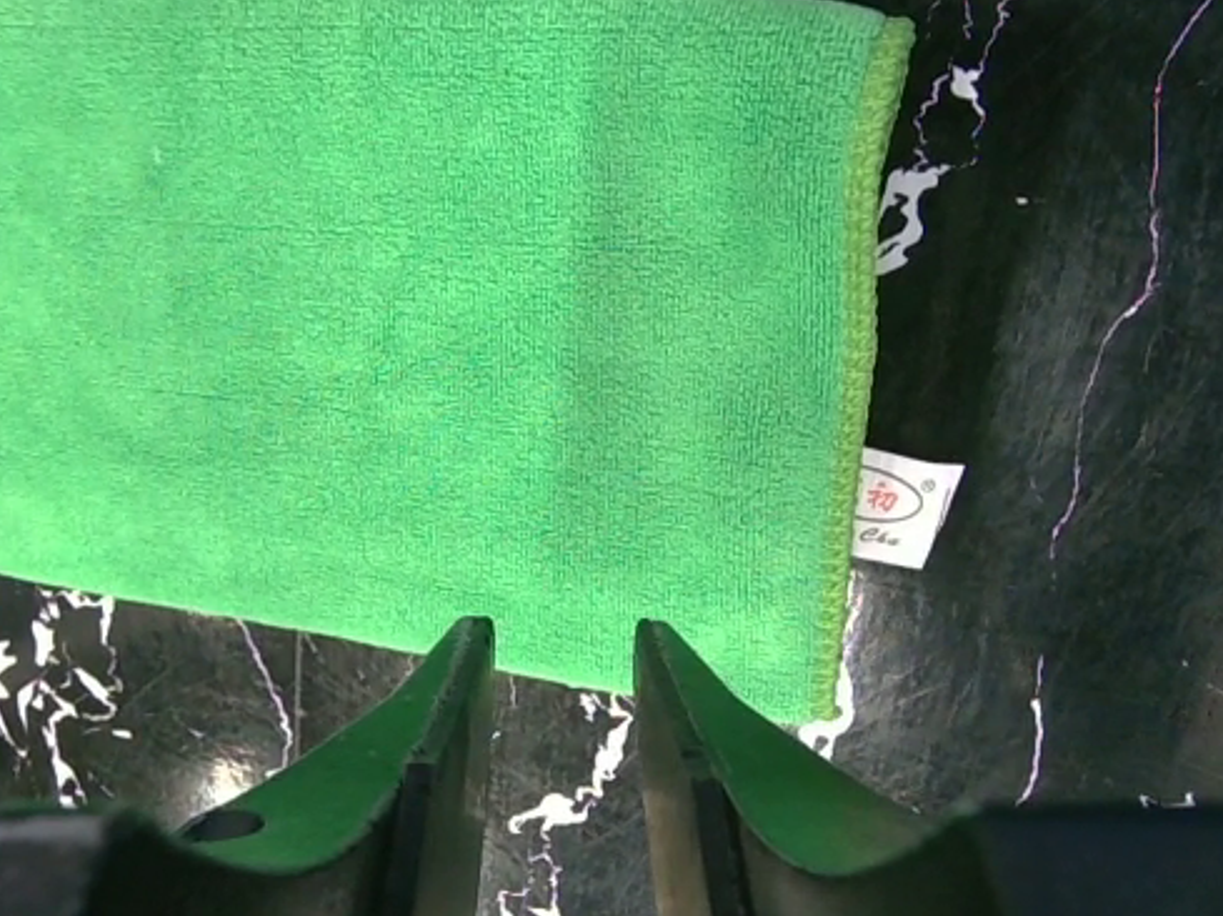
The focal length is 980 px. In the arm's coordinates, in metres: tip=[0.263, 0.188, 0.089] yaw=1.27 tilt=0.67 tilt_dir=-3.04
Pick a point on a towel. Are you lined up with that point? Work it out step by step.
Towel: pixel (371, 304)
Going straight down, the gripper lands at: (652, 534)
Error right in the picture: about -0.061 m
Error up in the picture: about 0.047 m
Picture right, in the arm's axes = (cos(yaw), sin(yaw)) = (cos(1.27), sin(1.27)) = (0.296, 0.955)
Picture up, in the arm's axes = (-sin(yaw), cos(yaw)) = (-0.955, 0.296)
Move = error right * picture right + error up * picture up = -0.061 * (0.296, 0.955) + 0.047 * (-0.955, 0.296) = (-0.063, -0.044) m
Goal = tip + move = (0.263, 0.188) + (-0.063, -0.044) = (0.200, 0.144) m
Distance to move = sqrt((-0.063)^2 + (-0.044)^2) = 0.077 m
Lined up (within 0.02 m)? 0.077 >= 0.02, so no
